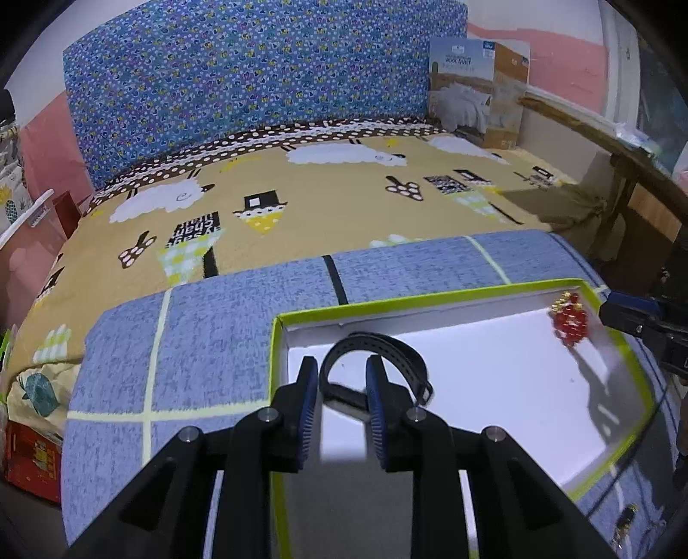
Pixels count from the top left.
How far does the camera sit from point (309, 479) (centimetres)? 11.5cm
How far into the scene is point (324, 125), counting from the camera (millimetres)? 960mm
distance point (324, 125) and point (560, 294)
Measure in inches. 43.2in
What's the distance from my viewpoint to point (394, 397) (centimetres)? 8.9cm
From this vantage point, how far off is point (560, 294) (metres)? 0.177m
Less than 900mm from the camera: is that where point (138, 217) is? yes
